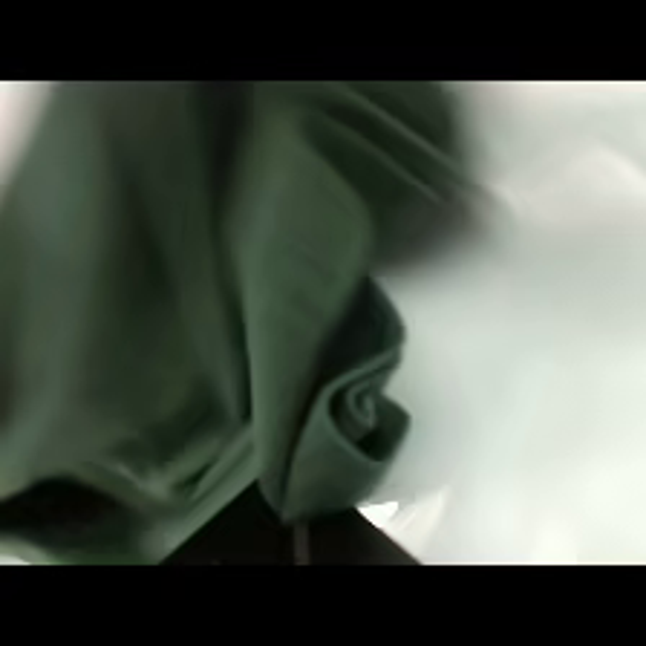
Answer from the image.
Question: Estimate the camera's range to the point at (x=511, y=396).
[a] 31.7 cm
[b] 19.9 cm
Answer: b

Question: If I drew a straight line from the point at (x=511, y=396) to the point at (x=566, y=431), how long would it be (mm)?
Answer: 18 mm

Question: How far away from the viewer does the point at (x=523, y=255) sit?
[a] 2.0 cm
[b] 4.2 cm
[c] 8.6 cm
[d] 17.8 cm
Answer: d

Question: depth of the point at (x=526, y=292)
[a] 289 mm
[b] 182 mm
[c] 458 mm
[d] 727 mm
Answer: b

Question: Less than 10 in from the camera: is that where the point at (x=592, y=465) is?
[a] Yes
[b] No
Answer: a

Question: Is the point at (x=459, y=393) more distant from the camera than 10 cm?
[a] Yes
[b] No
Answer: a

